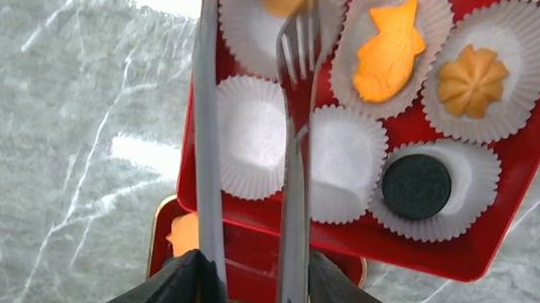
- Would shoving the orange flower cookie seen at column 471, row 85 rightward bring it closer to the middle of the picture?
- no
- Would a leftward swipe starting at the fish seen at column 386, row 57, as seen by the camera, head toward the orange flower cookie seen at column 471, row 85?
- no
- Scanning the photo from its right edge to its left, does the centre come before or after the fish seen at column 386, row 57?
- after
